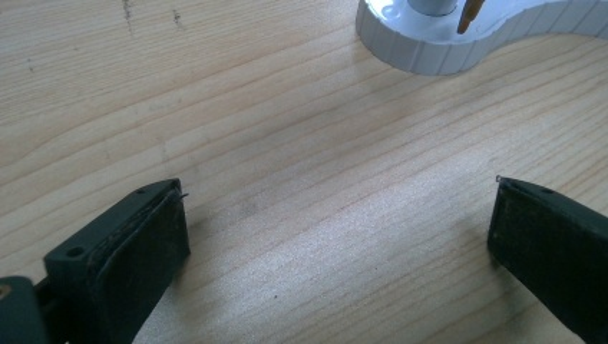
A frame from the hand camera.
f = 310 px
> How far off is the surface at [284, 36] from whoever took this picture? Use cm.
13.5
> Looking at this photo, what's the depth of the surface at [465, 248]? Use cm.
9.4
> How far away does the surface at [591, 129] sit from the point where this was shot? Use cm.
11.3
